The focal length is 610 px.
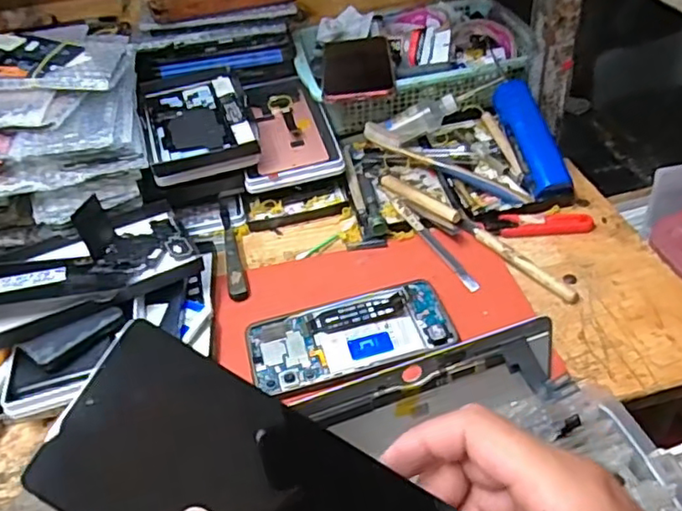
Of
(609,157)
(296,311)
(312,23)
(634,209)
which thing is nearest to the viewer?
(296,311)

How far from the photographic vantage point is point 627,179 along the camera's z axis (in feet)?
2.90

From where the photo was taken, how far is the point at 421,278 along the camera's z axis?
51.9cm

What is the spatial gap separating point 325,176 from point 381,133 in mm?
79

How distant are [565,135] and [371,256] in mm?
555

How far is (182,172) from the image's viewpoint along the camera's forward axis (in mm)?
569

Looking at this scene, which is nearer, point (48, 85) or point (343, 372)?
point (343, 372)

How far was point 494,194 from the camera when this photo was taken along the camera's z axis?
0.59 meters

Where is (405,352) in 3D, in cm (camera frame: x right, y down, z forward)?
(4.9, 7.3, 46.4)

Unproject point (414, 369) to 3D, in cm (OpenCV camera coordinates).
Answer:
(3.9, 6.1, 32.7)

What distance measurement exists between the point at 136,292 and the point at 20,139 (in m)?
0.16

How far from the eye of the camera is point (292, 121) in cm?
64.9

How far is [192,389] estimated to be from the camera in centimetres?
45.2

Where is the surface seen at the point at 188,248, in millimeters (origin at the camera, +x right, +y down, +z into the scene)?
(-131, -6, 526)

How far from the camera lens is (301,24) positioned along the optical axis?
2.483 ft

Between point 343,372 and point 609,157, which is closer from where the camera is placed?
point 343,372

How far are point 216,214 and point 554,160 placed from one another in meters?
0.33

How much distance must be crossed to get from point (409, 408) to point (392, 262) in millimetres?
216

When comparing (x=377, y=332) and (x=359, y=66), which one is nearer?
(x=377, y=332)

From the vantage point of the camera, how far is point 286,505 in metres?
0.46

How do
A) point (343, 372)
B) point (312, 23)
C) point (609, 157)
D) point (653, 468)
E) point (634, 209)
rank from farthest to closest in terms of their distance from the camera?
point (609, 157) → point (312, 23) → point (634, 209) → point (343, 372) → point (653, 468)

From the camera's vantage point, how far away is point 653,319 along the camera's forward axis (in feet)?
1.56

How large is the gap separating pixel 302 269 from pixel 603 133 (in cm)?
61.4
